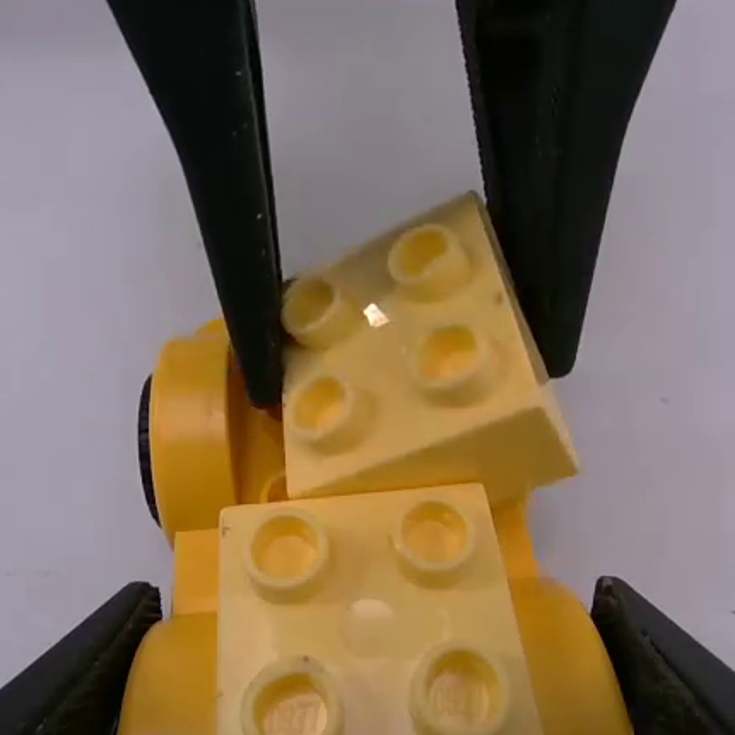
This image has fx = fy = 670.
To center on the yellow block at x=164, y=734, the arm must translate left.
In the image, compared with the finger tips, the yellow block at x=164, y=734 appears lower.
